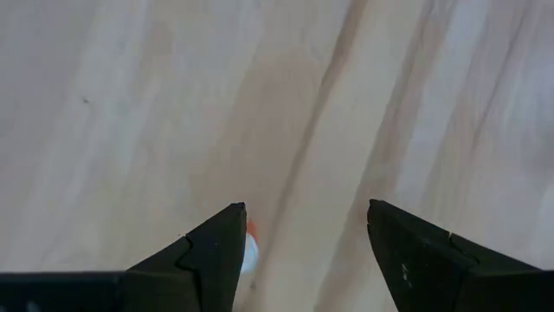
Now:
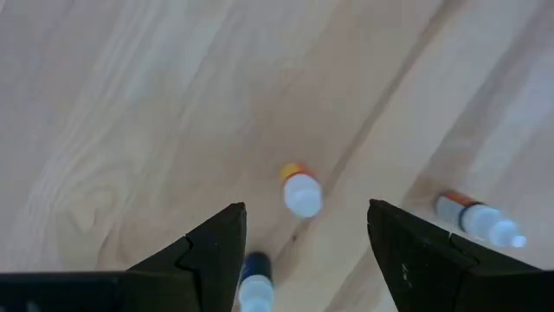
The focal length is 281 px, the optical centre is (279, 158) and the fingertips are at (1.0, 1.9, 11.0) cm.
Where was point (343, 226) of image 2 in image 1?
[296, 268]
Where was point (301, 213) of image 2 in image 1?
[251, 267]
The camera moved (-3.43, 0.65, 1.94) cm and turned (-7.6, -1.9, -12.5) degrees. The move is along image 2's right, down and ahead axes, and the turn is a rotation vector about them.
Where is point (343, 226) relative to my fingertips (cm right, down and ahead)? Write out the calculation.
In image 1: (296, 268)
Lens distortion: small
Corrected for the turn = (296, 268) rotated by (7.6, 1.9, 12.5) degrees = (285, 229)
Disparity in x = 285 − 343 = -58 px
Pixels from centre = 285 − 279 = 6 px
Depth = (focal length × move right − pixels from centre × move ahead) / disparity = (281 × (-3.43) − 6 × 1.94) / (-58) = (-963.83 − 11.64) / (-58) = -975.47 / (-58) = 16.8 cm
Right of the camera = (x − centre x) × depth / focal length = (343 − 279) × 16.8 / 281 = 3.8 cm
Down from the camera = (y − centre y) × depth / focal length = (226 − 158) × 16.8 / 281 = 4.1 cm
From the fingertips = (right, down, depth) − fingertips = (3.8, 4.1, 16.8) − (1.0, 1.9, 11.0) = (2.8, 2.2, 5.8) cm
If I closed now, would that point be between the fingertips? no
